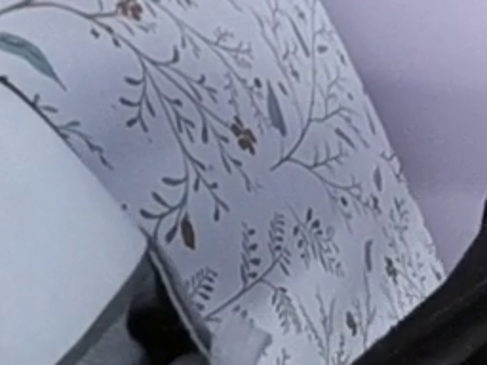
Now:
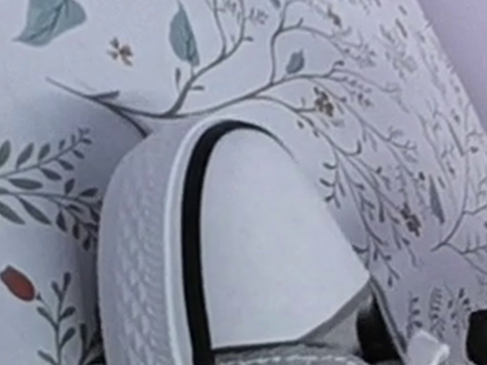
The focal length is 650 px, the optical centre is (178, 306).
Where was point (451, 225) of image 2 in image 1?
[295, 136]
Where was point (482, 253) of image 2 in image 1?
[333, 165]
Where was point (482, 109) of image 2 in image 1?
[331, 5]
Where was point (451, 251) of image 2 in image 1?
[296, 167]
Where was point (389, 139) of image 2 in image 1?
[216, 43]
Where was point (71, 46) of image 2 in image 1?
out of view
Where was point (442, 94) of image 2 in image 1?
out of view
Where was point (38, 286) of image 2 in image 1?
out of view
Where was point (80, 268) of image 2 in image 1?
out of view
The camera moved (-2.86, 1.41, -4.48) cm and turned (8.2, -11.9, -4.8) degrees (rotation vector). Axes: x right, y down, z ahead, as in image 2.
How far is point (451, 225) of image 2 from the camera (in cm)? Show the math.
In image 1: (295, 136)
Lens distortion: too large to triangulate
Depth ≈ 35.3 cm
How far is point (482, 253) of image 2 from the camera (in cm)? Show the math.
In image 1: (333, 165)
Lens distortion: too large to triangulate
Depth ≈ 37.8 cm
